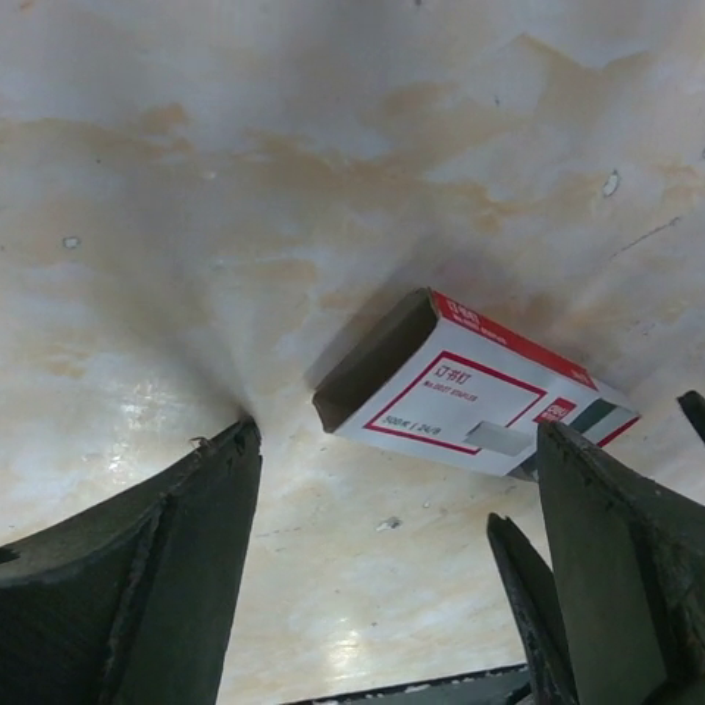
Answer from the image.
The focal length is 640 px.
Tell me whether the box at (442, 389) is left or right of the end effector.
Right, that's it.
